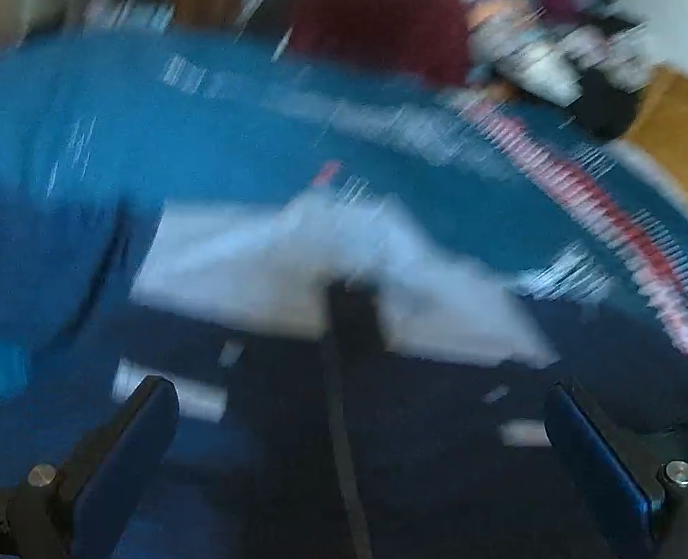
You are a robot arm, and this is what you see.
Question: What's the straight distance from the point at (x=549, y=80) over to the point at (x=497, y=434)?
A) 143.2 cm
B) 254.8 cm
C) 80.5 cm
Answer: A

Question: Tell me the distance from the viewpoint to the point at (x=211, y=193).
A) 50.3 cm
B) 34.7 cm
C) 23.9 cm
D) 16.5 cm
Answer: A

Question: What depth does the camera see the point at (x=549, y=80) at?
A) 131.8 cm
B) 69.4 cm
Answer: A

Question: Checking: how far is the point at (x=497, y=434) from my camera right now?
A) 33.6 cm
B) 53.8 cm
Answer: A

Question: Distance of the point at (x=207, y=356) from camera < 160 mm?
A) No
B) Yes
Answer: A

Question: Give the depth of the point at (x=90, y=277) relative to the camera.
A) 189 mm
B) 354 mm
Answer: B

